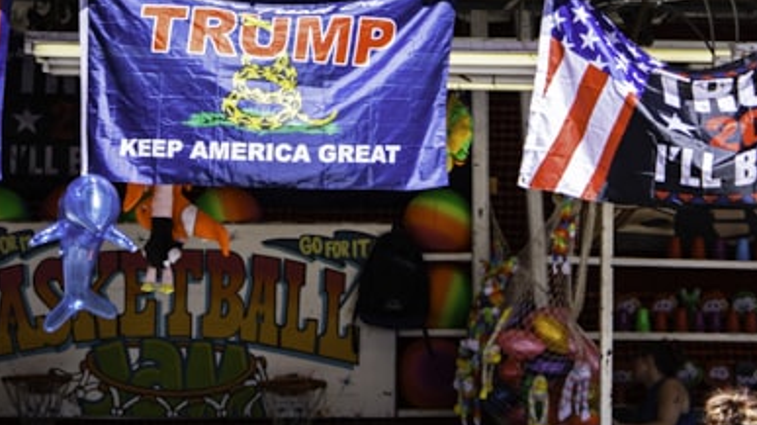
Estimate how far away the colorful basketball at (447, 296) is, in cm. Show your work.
Endpoints: (450, 263), (450, 329)
Actual size ≈ 40.6 cm
Size in pixels = 329 - 263 = 66 px
Focal length ≈ 2290 px
Depth = focal length · actual size / size in pixels = 2290 · 40.6 / 66 = 1408.7 cm
